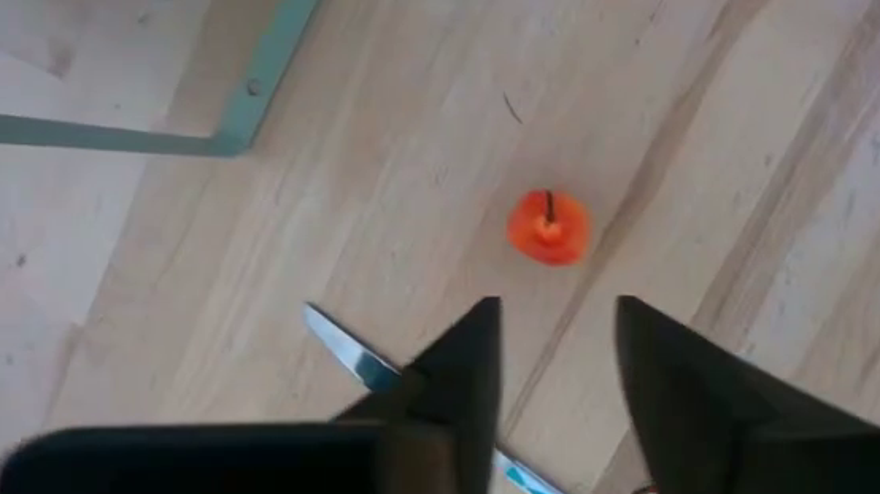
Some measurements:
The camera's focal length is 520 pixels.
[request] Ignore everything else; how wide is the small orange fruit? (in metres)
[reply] Approximately 0.032 m.
